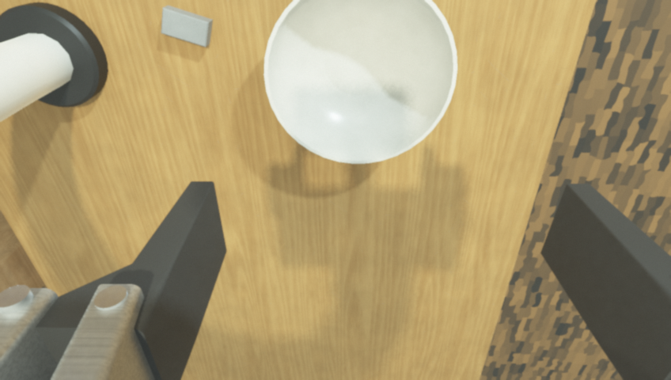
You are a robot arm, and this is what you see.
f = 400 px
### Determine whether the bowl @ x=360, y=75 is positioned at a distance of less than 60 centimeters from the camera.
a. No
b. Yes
b.

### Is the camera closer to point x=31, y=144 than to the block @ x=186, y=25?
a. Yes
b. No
b.

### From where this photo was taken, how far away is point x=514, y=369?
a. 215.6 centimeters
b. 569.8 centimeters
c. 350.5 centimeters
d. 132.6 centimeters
a.

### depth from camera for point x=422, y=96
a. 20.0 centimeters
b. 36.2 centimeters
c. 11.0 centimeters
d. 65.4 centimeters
b.

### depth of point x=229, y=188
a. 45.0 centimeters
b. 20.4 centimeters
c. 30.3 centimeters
a.

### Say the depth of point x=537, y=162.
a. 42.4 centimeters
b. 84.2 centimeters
a.

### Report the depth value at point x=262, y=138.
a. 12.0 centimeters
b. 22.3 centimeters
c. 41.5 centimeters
c.

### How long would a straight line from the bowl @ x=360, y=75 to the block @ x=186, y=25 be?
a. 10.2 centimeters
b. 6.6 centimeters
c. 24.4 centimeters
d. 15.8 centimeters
d.

